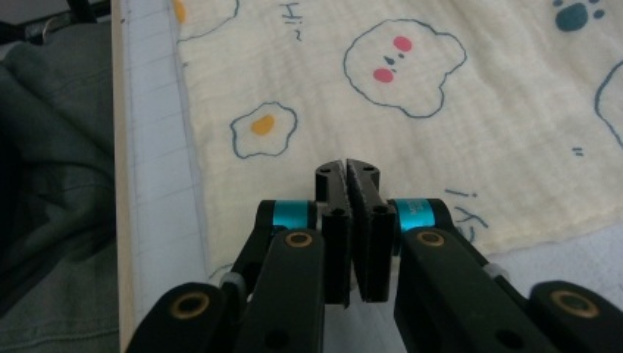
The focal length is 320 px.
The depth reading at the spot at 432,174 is 4.5 inches.
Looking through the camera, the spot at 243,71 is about 5.9 inches away.
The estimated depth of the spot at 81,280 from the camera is 8.5 inches.
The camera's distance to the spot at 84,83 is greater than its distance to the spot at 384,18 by 5.0 inches.
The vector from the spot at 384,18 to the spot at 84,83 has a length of 10.6 inches.
